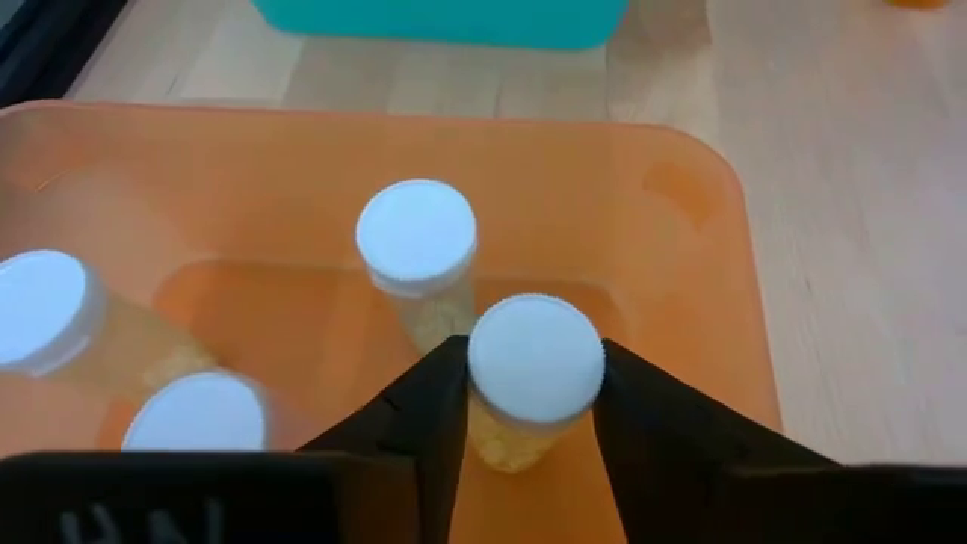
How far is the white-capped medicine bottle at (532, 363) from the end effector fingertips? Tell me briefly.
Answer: Measured at the fingertips, my distance to the white-capped medicine bottle at (532, 363) is 0.8 inches.
